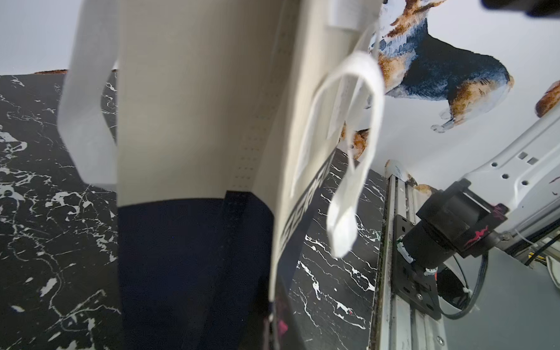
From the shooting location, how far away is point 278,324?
0.211ft

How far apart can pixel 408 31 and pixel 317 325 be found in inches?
24.20

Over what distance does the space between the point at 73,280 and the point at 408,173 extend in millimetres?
736

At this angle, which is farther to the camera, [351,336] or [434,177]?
[434,177]

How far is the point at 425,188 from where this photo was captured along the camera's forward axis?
63.2 centimetres

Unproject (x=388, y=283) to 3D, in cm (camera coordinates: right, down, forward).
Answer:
(16.9, 15.8, 34.1)

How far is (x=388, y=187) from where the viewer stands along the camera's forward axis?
23.77 inches

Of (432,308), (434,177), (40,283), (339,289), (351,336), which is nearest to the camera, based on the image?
(40,283)

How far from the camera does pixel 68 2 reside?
0.39 m

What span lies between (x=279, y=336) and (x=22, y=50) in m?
0.63

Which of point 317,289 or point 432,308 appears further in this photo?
point 432,308

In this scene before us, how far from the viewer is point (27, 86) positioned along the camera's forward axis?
1.131ft

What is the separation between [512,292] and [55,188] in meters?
0.79

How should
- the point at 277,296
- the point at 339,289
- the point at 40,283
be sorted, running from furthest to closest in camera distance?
1. the point at 339,289
2. the point at 40,283
3. the point at 277,296

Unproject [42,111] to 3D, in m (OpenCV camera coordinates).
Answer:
(-0.383, -0.096, 0.318)

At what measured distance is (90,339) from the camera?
171 millimetres

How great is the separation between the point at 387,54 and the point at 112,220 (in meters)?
0.67

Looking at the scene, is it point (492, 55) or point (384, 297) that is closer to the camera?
point (384, 297)

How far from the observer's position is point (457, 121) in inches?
21.12

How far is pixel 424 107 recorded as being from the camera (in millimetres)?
558

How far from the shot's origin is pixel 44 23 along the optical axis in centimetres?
37.2

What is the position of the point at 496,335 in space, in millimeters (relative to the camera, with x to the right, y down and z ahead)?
(336, 233, 349)

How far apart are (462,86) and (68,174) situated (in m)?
0.77
